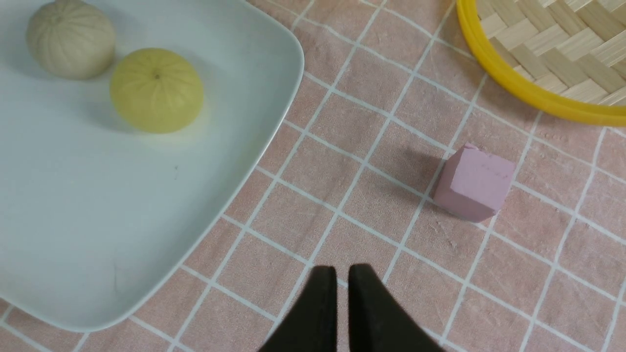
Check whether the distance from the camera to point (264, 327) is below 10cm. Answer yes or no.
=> no
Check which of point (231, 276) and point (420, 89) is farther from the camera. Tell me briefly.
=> Point (420, 89).
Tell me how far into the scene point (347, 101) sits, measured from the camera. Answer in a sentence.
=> The depth is 32.6cm.
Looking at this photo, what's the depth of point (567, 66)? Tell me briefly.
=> Somewhere near 33.3cm.
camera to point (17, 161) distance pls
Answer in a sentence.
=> That's 29.3cm.
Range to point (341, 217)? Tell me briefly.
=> Maybe 30.0cm.
